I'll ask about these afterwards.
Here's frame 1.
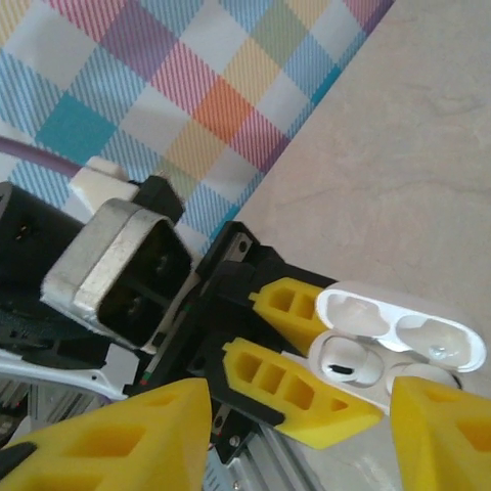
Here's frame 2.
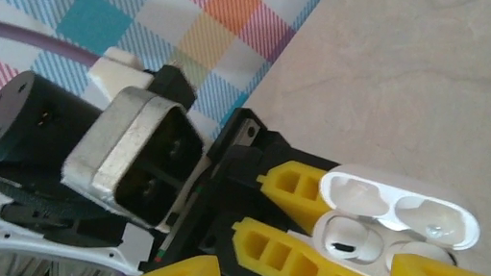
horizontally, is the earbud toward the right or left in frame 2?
right
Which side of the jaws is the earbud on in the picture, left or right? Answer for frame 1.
right
